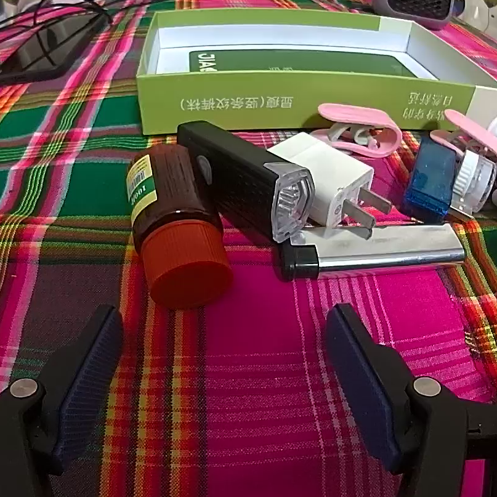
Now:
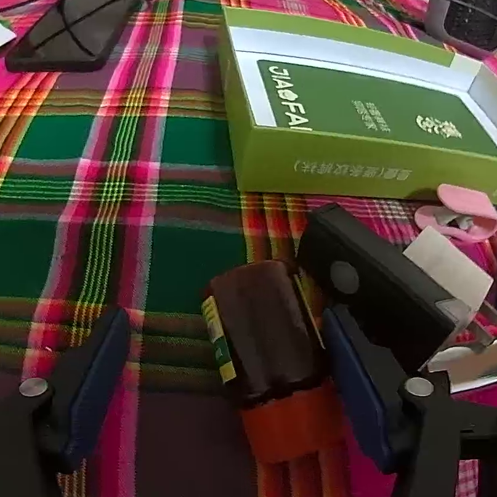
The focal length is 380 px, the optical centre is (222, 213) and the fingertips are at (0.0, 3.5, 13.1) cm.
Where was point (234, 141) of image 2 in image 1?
[140, 99]
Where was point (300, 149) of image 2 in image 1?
[183, 90]
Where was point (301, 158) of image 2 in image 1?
[185, 97]
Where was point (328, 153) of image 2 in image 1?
[209, 90]
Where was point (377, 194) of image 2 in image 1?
[272, 125]
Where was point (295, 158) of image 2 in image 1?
[180, 98]
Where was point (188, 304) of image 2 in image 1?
[92, 209]
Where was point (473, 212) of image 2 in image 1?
[360, 122]
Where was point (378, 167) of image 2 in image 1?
[259, 98]
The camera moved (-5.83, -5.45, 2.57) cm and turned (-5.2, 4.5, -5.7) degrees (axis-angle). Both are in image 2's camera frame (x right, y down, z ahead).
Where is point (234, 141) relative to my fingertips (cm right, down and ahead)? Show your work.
Same point in image 1: (140, 99)
Lens distortion: small
Corrected for the turn = (140, 99) rotated by (5.2, -4.5, 5.7) degrees = (119, 48)
Shift in x = 119 − 234 = -115 px
Pixels from centre = 119 − 222 = -103 px
Depth = (focal length × move right − pixels from centre × move ahead) / shift = (380 × (-5.83) − (-103) × 2.57) / (-115) = (-2215.4 − (-264.71)) / (-115) = -1950.69 / (-115) = 17.0 cm
Right of the camera = (x − centre x) × depth / focal length = (234 − 222) × 17.0 / 380 = 0.5 cm
Down from the camera = (y − centre y) × depth / focal length = (141 − 213) × 17.0 / 380 = -3.2 cm
From the fingertips = (right, down, depth) − fingertips = (0.5, -3.2, 17.0) − (0.0, 3.5, 13.1) = (0.5, -6.7, 3.9) cm
Would closing now pinch that exact spot? no
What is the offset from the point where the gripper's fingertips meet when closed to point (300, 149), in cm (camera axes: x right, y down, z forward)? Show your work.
Same point in image 1: (183, 90)
Lens distortion: small
Corrected for the turn = (183, 90) rotated by (5.2, -4.5, 5.7) degrees = (165, 44)
Shift in x = 165 − 300 = -135 px
Pixels from centre = 165 − 222 = -57 px
Depth = (focal length × move right − pixels from centre × move ahead) / shift = (380 × (-5.83) − (-57) × 2.57) / (-135) = (-2215.4 − (-146.49)) / (-135) = -2068.91 / (-135) = 15.3 cm
Right of the camera = (x − centre x) × depth / focal length = (300 − 222) × 15.3 / 380 = 3.1 cm
Down from the camera = (y − centre y) × depth / focal length = (149 − 213) × 15.3 / 380 = -2.6 cm
From the fingertips = (right, down, depth) − fingertips = (3.1, -2.6, 15.3) − (0.0, 3.5, 13.1) = (3.1, -6.1, 2.2) cm
Would closing now pinch that exact spot? no
